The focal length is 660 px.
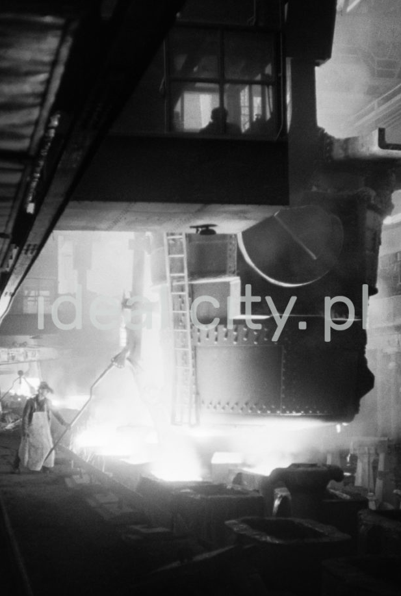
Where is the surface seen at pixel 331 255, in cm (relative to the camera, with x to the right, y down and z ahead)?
(168, -54, 845)

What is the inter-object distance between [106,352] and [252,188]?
29.3 metres

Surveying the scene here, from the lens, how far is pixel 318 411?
8479 millimetres

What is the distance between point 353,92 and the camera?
22.1m

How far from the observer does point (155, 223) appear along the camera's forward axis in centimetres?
686

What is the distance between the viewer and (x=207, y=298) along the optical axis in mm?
8642

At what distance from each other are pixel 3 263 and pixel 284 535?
3.93 metres

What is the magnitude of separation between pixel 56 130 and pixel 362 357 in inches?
257

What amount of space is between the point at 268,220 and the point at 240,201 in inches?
88.3

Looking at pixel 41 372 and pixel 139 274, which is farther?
pixel 41 372

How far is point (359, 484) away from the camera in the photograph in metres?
13.6

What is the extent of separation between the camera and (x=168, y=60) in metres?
6.97

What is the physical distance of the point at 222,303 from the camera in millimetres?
8523

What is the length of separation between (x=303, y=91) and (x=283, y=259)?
87.5 inches

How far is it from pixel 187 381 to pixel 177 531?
191cm

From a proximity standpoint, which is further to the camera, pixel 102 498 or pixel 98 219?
pixel 102 498

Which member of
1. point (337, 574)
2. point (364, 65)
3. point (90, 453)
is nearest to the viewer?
point (337, 574)

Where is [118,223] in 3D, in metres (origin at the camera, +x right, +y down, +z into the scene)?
(-0.86, -0.78, 6.92)

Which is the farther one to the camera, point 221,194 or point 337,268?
point 337,268

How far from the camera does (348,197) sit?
28.5ft

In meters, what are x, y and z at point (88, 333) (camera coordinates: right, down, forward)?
(-5.90, 1.89, 34.77)

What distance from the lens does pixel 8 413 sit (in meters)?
26.8

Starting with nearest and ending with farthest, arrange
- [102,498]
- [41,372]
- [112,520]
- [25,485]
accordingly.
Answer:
[112,520]
[102,498]
[25,485]
[41,372]
